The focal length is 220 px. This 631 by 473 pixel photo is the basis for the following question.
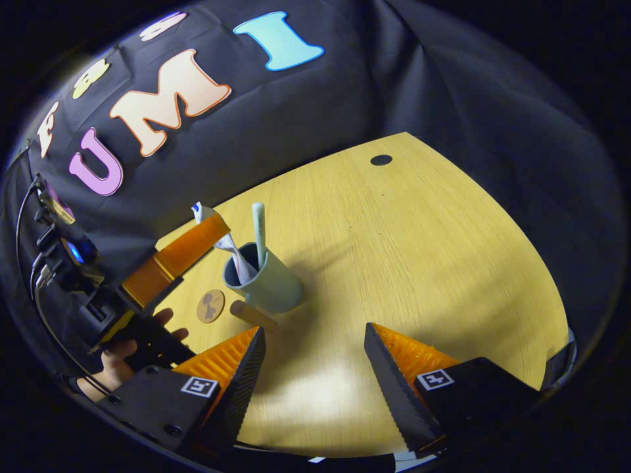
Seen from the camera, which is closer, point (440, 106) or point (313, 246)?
point (313, 246)

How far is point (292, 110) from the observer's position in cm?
50.4

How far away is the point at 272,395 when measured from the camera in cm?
19.6

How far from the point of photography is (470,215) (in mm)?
263

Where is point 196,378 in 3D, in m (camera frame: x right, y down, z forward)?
(-0.053, 0.071, 0.061)

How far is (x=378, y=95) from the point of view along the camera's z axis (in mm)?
480

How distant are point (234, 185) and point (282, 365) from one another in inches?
24.40

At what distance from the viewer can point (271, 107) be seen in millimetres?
488

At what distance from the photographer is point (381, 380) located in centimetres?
9.0

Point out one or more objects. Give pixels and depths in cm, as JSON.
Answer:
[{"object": "bare wooden desktop", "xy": [415, 263], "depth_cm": 25.9}, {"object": "coaster", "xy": [211, 306], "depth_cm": 35.2}, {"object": "upright cup", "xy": [269, 284], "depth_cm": 24.4}]

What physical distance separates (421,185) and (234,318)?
43.2 centimetres

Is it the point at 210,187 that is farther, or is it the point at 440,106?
the point at 210,187

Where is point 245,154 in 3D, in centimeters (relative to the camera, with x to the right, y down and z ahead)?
(-21.4, -29.1, 58.2)

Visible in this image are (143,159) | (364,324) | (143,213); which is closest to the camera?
(364,324)

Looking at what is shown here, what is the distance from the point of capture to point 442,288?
0.715 ft

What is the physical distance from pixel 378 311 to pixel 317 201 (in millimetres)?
297

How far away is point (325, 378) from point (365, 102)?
2.376 ft

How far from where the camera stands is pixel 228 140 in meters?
0.541
